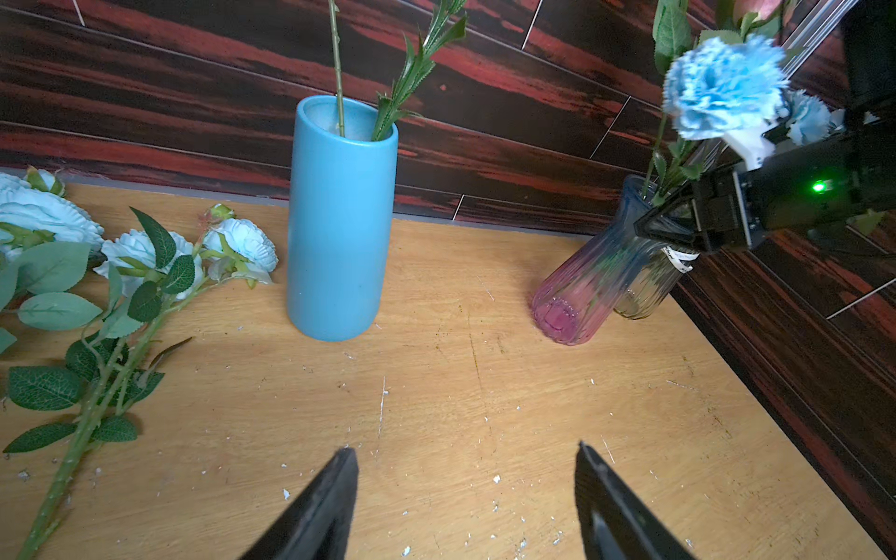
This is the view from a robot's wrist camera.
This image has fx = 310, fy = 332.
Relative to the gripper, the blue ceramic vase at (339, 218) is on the left.
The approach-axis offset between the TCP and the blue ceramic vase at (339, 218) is 0.181 m.
